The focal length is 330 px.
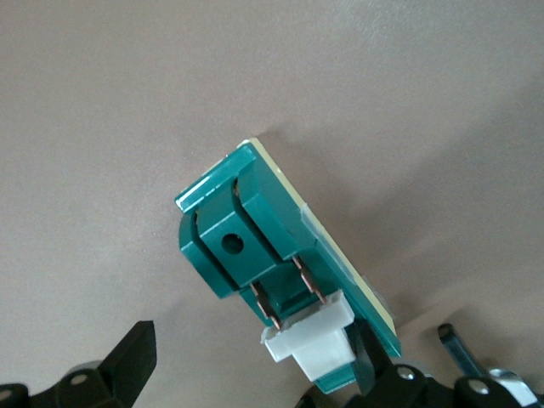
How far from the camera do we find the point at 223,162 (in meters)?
0.14

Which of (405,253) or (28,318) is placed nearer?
(405,253)

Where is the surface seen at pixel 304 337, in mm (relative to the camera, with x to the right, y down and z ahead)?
(12, 52, 129)

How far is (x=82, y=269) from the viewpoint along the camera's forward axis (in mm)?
195

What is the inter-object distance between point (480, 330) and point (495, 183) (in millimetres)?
76

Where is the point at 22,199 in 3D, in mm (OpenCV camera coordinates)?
(-145, -3, 188)

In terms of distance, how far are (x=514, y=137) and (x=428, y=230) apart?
0.05 metres

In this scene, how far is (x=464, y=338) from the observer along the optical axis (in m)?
0.17

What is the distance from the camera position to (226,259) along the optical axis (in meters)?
0.12

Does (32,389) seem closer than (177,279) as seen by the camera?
No

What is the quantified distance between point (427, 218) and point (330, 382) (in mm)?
89

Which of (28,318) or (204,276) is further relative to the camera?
(28,318)

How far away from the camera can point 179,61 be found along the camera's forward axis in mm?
154

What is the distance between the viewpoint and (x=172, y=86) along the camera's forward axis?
15.7 centimetres

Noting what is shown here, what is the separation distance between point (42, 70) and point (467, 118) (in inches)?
8.07

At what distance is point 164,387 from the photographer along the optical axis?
20.9 centimetres

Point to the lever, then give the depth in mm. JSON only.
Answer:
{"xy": [316, 344], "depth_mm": 130}

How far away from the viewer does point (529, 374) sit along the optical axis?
168 mm
